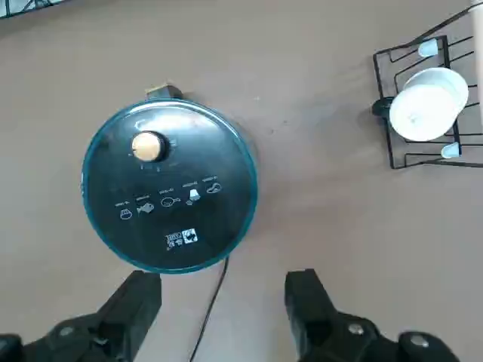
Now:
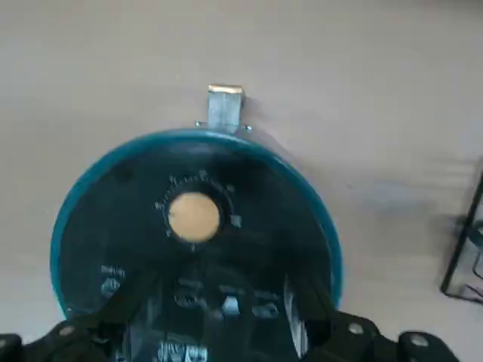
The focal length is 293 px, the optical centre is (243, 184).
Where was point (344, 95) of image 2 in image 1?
[250, 59]
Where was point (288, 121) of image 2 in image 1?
[220, 95]
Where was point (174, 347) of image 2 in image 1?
[175, 235]
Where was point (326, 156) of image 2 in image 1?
[258, 107]
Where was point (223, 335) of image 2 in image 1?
[198, 214]
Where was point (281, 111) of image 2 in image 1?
[213, 91]
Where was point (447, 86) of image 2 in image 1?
[317, 20]
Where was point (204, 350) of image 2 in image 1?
[192, 229]
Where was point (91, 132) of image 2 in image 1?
hidden
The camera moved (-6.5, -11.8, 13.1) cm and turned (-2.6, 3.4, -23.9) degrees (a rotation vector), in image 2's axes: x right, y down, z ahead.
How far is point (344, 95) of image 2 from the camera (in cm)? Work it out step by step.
In image 1: (250, 59)
Lens distortion: small
Corrected for the turn = (250, 59) rotated by (2.6, -3.4, 23.9) degrees = (287, 54)
Parallax in x = 287 - 344 = -57 px
Pixels from centre = 287 - 243 = 44 px
Depth = (focal length · move right - pixels from centre · move ahead) / parallax = (293 · (-6.5) - 44 · 13.1) / (-57) = (-1904.5 - 576.4) / (-57) = -2480.9 / (-57) = 43.5 cm
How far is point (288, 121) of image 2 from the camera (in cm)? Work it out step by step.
In image 1: (220, 95)
Lens distortion: small
Corrected for the turn = (220, 95) rotated by (2.6, -3.4, 23.9) degrees = (244, 75)
Parallax in y = 75 - 121 = -46 px
Pixels from centre = 75 - 184 = -109 px
Depth = (focal length · move down - pixels from centre · move ahead) / parallax = (293 · (-11.8) - (-109) · 13.1) / (-46) = (-3457.4 - (-1427.9)) / (-46) = -2029.5 / (-46) = 44.1 cm
